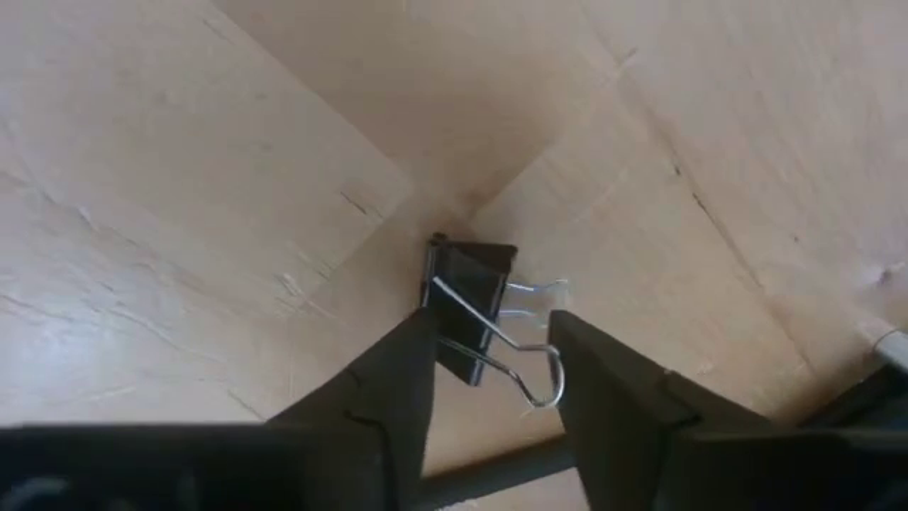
Question: How far is the black binder clip @ (468, 267) displaced vertically from the end effector's aim, in the end effector frame? (in centimetres) Return JSON. Positive means down.
Answer: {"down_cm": -1.7}

Question: How far apart sideways are the gripper tips and the black binder clip @ (468, 267), and in what direction? (in centimetres) Return JSON. Count right as positive.
Answer: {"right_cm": -0.7}

Question: How much distance separates the camera from the black binder clip @ (468, 267)? (in centimetres) Return JSON.
Answer: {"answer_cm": 10.3}

